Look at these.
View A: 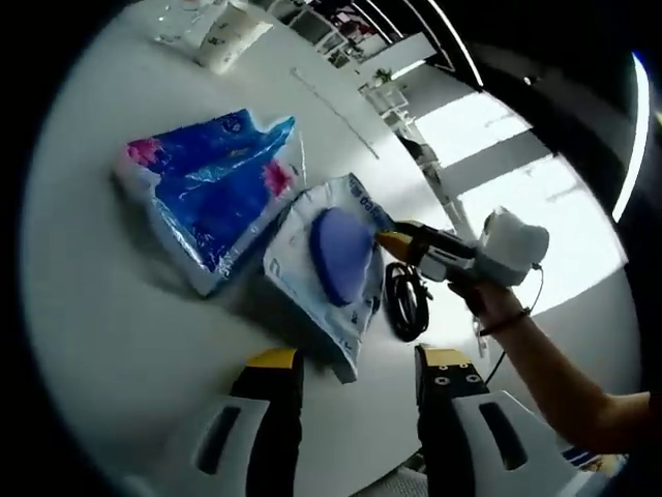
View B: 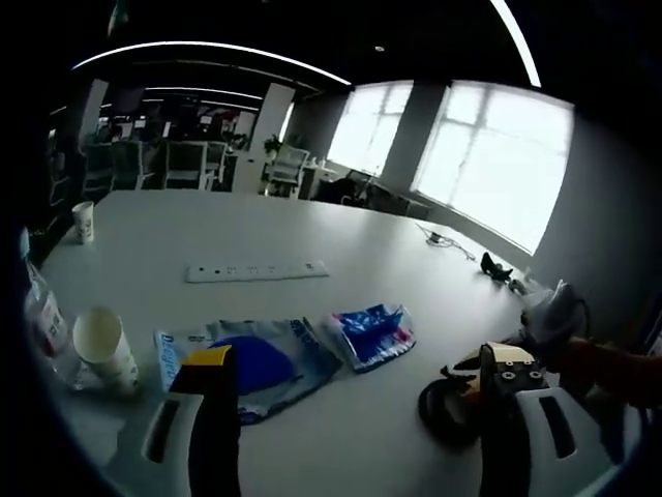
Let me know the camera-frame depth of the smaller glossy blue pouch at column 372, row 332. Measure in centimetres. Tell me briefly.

Roughly 30.8 cm.

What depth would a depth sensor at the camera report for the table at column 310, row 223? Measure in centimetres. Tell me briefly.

Around 72.1 cm.

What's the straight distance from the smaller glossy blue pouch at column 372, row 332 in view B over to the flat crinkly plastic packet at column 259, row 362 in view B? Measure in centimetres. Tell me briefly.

Around 16.7 cm.

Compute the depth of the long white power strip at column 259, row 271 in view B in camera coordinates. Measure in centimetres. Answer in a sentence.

I'd say 38.6 cm.

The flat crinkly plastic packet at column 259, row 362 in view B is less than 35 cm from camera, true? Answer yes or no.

yes

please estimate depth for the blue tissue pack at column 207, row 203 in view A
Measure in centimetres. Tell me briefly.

Roughly 10.3 cm.

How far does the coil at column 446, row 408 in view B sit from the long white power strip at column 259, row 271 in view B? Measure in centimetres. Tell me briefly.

roughly 38.5 cm

